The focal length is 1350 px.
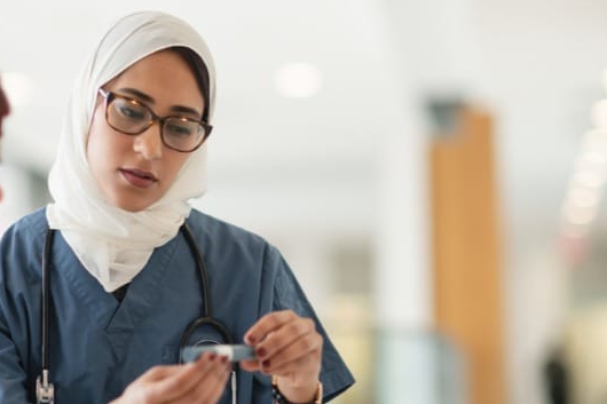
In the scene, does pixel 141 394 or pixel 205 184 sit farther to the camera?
pixel 205 184

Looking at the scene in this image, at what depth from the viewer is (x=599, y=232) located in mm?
19437

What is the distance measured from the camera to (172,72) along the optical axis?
1.98 m

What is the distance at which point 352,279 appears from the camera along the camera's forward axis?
66.2 feet

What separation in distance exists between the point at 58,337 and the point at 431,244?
7141 millimetres

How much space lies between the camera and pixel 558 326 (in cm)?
1975

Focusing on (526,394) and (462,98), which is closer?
(462,98)

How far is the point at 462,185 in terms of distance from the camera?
8842mm

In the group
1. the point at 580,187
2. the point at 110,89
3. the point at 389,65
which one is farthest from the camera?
the point at 580,187

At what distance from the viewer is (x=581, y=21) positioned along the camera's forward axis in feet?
23.8

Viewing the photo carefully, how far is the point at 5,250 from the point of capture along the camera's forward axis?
191 cm

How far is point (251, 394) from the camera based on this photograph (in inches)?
76.6

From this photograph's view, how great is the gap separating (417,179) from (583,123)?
6.17 ft

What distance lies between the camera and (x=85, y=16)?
23.7 feet

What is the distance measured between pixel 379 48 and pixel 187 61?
605 centimetres

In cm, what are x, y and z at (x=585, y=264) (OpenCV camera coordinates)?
(445, 100, 2150)

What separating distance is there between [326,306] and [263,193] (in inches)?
212

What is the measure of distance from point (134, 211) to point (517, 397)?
16755mm

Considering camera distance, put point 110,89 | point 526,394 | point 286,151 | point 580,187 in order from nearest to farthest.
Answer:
point 110,89 < point 286,151 < point 580,187 < point 526,394

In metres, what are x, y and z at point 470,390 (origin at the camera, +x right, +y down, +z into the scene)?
(1.06, 1.20, 8.64)

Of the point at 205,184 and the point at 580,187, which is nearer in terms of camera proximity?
the point at 205,184

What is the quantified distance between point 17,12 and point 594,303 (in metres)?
16.0

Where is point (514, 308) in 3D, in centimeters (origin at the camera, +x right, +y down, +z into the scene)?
(302, 152, 1941)
